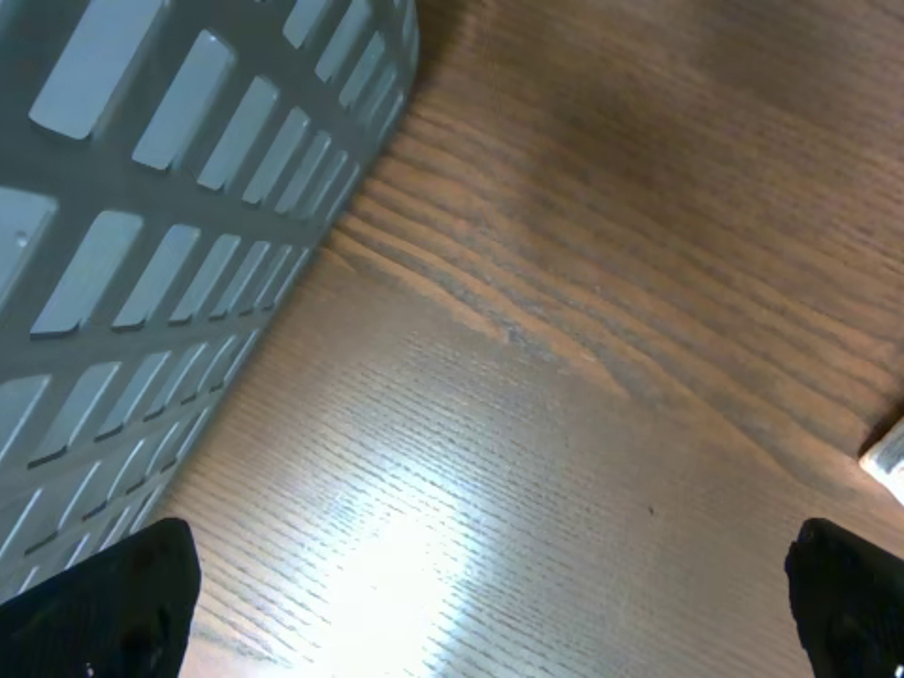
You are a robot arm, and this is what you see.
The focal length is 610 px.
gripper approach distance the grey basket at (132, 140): 3.6 centimeters.
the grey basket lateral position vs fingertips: Left by 5.9 centimeters.
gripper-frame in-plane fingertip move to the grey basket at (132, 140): Left by 5.9 centimeters; up by 5.7 centimeters.
